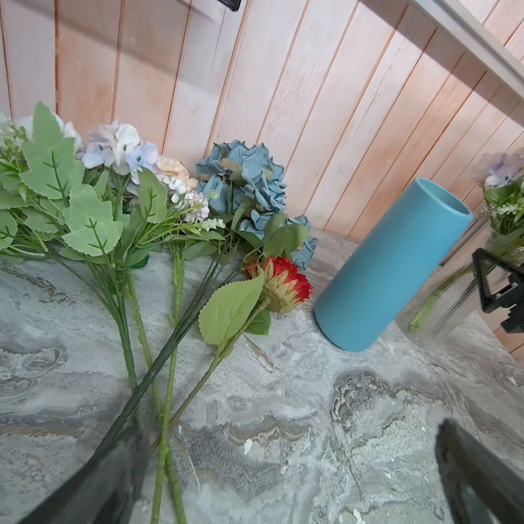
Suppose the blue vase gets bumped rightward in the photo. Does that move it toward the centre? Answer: No.
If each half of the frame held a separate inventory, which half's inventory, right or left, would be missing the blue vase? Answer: Left.
